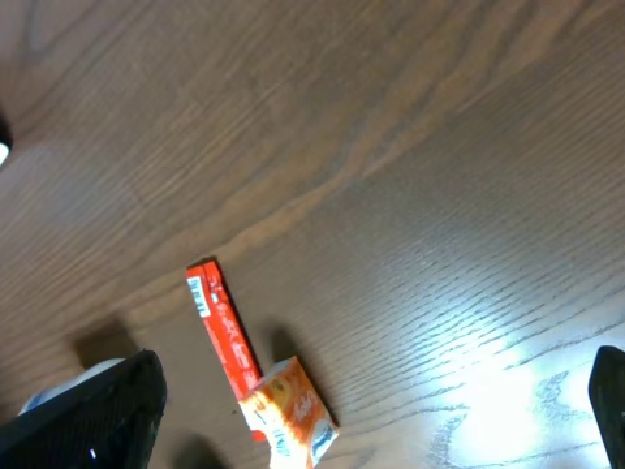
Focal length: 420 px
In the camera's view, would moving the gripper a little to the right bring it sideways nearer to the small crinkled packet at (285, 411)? No
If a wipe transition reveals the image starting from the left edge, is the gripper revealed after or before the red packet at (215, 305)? After
